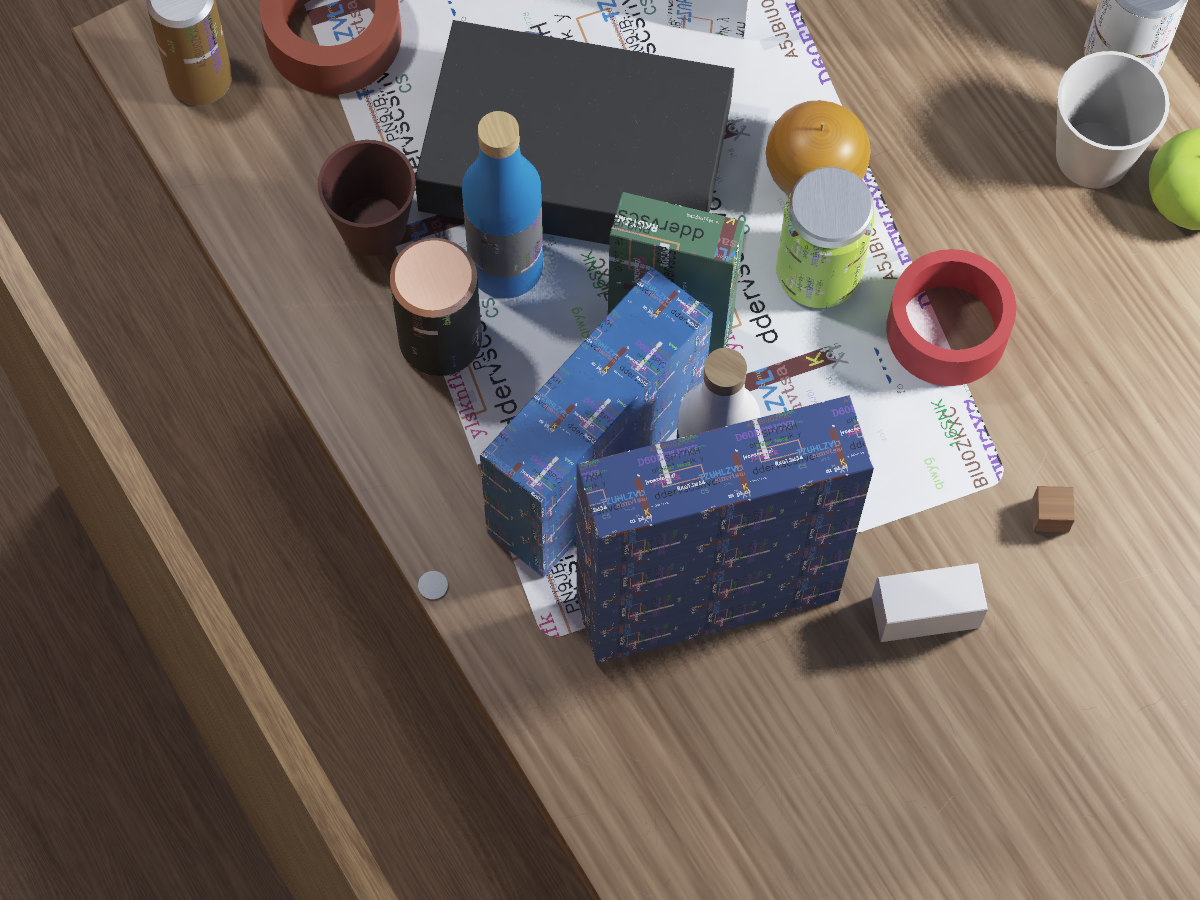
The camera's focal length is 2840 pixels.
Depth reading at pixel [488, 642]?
Around 2.16 m.

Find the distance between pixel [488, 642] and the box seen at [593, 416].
About 0.22 m, straight-line.

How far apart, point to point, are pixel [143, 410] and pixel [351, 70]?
They're about 0.96 m apart.

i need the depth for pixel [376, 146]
2.23 m.

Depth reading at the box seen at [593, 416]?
Roughly 2.05 m.

